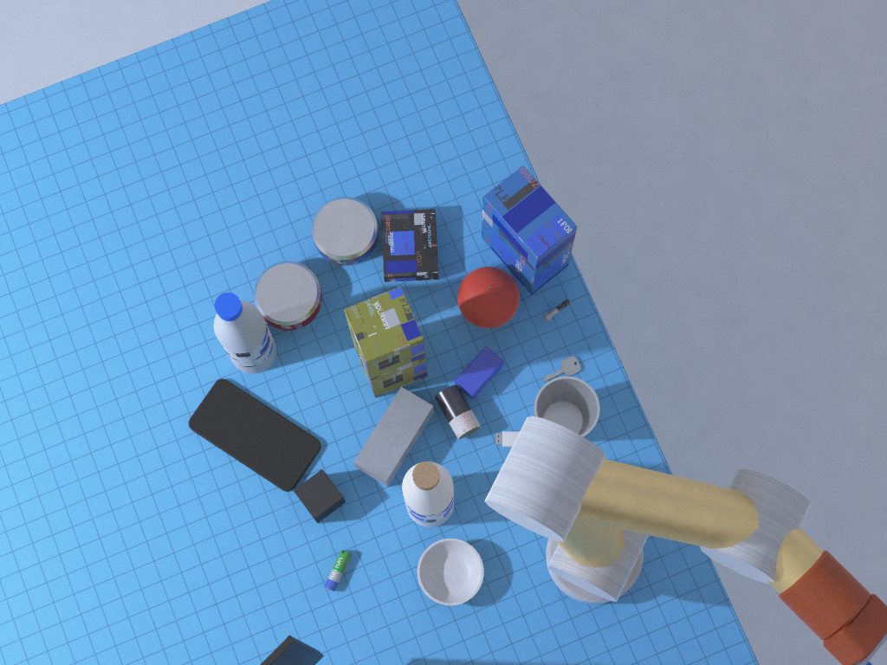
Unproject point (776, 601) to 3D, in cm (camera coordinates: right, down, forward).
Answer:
(56.1, 45.3, 271.2)

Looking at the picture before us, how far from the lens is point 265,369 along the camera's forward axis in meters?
2.055

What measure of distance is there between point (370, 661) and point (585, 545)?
1.189ft

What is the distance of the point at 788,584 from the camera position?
1755 mm

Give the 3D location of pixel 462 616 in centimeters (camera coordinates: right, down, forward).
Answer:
(2.4, 34.9, 198.1)

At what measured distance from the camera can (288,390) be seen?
6.730ft

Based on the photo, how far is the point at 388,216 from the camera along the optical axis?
81.79 inches

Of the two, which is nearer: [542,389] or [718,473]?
[542,389]

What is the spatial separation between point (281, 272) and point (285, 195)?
0.120 m

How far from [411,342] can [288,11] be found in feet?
1.889

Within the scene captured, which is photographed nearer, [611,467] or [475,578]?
[611,467]

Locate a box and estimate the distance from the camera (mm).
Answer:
(410,245), 2068 mm

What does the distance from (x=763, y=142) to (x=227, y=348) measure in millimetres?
1333

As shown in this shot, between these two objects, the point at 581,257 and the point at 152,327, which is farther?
the point at 581,257

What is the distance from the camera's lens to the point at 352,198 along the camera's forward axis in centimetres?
207.7

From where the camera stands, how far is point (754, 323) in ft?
9.276

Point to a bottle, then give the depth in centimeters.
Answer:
[243,334], 190.1 centimeters

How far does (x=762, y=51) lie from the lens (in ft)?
9.677

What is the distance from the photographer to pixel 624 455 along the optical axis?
202.6 cm
